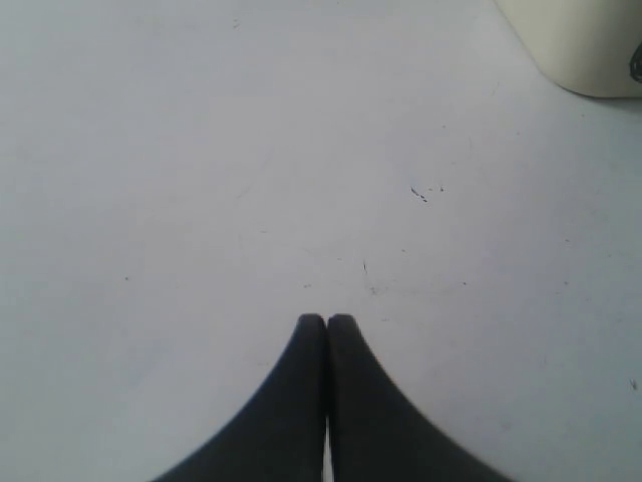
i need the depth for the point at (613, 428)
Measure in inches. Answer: 8.4 in
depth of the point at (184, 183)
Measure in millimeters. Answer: 299 mm
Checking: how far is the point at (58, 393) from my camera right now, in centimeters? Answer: 20.9 cm
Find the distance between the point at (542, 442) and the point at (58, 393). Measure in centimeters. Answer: 20.2 cm
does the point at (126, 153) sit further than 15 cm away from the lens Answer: yes
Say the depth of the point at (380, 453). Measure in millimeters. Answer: 65 mm
